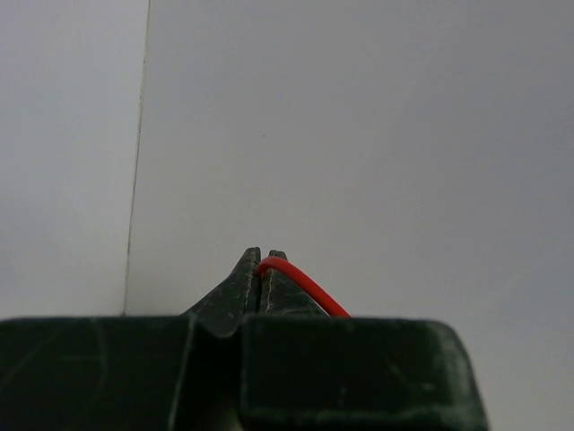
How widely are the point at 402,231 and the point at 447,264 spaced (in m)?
0.060

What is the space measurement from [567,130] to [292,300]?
0.858 feet

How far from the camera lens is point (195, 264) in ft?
1.381

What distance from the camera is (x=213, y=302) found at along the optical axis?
9.0cm

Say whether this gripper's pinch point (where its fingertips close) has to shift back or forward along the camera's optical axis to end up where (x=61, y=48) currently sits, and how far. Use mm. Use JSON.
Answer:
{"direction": "forward", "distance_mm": 42}

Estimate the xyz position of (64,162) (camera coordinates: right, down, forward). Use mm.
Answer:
(-145, -38, 235)

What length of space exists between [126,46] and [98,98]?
4.3 centimetres

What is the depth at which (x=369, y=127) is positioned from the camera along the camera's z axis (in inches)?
10.72

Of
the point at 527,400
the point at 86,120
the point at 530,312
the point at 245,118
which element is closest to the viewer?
the point at 86,120

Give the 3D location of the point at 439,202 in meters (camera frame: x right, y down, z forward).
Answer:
(0.136, -0.014, 0.300)

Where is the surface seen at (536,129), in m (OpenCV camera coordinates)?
(0.182, -0.063, 0.247)

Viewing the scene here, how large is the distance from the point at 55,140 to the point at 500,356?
1.596 ft

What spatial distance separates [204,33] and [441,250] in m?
0.276

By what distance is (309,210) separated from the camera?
0.335m

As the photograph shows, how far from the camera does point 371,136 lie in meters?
0.276

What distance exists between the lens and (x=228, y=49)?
0.257 meters

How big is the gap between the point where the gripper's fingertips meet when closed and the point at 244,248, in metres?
0.240

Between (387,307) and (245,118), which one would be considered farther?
(387,307)

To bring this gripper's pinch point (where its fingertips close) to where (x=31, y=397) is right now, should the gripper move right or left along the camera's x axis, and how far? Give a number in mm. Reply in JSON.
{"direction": "left", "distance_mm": 16}

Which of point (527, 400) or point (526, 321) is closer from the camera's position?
point (526, 321)

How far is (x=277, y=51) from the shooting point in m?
0.250

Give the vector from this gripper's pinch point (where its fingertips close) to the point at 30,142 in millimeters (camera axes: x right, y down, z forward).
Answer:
(-137, -60, 49)

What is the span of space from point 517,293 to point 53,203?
0.411 metres

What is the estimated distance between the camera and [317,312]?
0.272 ft

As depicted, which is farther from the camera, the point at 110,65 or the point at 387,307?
the point at 387,307

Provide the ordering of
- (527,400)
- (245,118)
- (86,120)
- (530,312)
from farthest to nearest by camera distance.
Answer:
(527,400)
(530,312)
(245,118)
(86,120)

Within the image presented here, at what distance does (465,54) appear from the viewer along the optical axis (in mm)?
228
